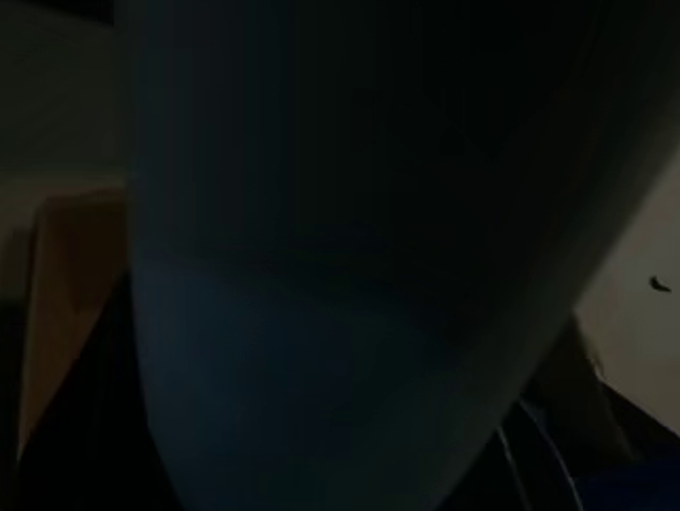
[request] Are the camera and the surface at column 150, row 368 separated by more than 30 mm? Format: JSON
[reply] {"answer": true}
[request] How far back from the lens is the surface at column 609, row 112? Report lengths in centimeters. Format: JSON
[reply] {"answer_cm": 5.1}
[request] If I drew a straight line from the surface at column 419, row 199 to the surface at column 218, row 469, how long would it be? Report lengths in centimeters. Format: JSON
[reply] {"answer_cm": 2.7}
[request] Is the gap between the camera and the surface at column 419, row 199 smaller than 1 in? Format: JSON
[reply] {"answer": false}
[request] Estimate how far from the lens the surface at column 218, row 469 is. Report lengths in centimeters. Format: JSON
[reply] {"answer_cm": 6.5}
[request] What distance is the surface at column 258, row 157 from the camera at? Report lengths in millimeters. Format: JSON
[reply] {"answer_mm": 51}
